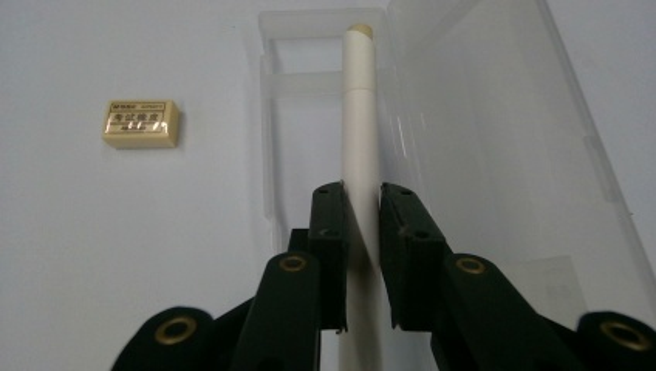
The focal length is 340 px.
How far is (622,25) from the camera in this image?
221 mm

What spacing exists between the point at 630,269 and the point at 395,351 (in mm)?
130

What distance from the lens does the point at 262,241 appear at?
0.543 ft

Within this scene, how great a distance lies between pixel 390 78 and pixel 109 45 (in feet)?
0.55

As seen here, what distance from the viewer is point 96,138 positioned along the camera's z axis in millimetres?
179

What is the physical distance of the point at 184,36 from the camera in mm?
202

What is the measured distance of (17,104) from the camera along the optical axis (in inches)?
7.19

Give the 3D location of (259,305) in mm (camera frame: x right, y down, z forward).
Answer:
(-11, 20, 56)

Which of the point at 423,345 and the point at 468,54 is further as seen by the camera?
the point at 468,54

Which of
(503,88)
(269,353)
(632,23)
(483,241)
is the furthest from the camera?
(632,23)

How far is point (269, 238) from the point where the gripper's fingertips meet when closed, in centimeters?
6.8

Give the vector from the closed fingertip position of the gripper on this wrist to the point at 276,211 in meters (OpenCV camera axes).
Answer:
(-0.035, 0.006, 0.058)

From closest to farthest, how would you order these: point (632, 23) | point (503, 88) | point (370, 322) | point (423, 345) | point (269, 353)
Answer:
point (269, 353) → point (370, 322) → point (423, 345) → point (503, 88) → point (632, 23)

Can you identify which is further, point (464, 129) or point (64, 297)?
point (464, 129)

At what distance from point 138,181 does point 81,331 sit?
2.85 inches

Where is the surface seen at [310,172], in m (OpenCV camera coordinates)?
(-0.009, -0.007, 0.178)

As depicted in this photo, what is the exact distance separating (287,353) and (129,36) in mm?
221

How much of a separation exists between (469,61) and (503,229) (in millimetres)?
105

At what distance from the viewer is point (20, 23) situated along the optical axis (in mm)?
199

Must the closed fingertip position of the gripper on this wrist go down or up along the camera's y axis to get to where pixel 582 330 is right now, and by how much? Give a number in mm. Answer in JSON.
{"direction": "down", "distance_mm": 17}

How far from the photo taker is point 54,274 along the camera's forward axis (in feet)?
0.51

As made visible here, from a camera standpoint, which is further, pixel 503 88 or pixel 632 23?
pixel 632 23

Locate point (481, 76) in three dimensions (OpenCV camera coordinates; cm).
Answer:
(9.3, -6.6, 20.3)

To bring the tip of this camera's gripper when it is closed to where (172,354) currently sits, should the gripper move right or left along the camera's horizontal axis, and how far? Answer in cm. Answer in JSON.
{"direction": "left", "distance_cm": 3.3}

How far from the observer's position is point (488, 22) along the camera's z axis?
0.22m

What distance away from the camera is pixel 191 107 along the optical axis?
18.7 centimetres
